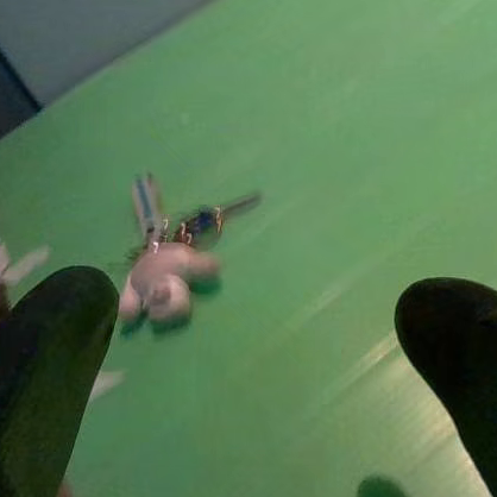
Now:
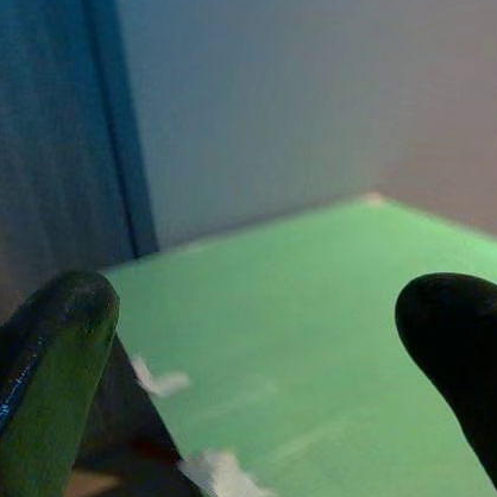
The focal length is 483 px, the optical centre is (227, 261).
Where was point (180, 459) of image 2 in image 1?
hidden
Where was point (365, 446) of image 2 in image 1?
[300, 299]
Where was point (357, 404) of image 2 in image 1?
[289, 243]
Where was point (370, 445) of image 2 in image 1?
[306, 296]
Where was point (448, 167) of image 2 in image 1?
out of view
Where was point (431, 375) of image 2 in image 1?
on the gripper
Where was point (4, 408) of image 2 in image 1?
on the gripper
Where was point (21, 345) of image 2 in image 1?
on the gripper
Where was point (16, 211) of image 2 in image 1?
out of view
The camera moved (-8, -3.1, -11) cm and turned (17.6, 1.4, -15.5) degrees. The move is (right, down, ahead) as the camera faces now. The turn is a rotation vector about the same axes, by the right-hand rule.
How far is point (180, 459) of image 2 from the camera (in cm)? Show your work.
Same point in image 1: hidden, so can't triangulate
Depth ≈ 32.8 cm
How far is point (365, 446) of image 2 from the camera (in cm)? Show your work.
Same point in image 1: (300, 299)
Lens distortion: small
Without the rotation = (300, 299) rotated by (-17.6, -1.4, 15.5) degrees = (259, 474)
Parallax in x = 259 - 365 = -106 px
Pixels from centre = 259 - 227 = 32 px
Depth = (focal length * move right - pixels from centre * move ahead) / parallax = (483 * (-8) - 32 * (-11)) / (-106) = (-3864 - (-352)) / (-106) = -3512 / (-106) = 33.1 cm
